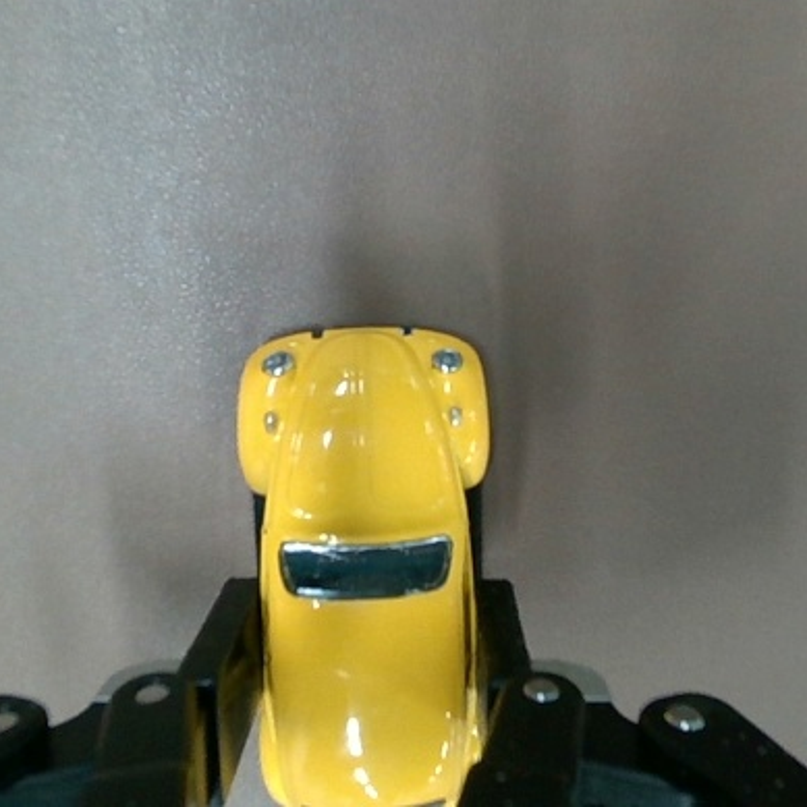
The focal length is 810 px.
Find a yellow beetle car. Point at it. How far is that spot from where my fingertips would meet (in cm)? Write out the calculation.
Where the fingertips would meet: at (366, 622), depth ~ 16.4 cm
Yellow beetle car: at (362, 432), depth ~ 13.8 cm
Ahead = object depth - fingertip depth = 13.8 - 16.4 = -2.6 cm
Right of the fingertips ~ 0.1 cm
Down from the fingertips ~ -4.3 cm
Distance = sqrt(ahead**2 + right**2 + down**2) = sqrt((-2.6)**2 + 0.1**2 + (-4.3)**2) = 5.0 cm
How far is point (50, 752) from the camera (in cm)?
11.0
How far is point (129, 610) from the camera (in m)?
0.169
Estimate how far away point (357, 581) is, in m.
0.134
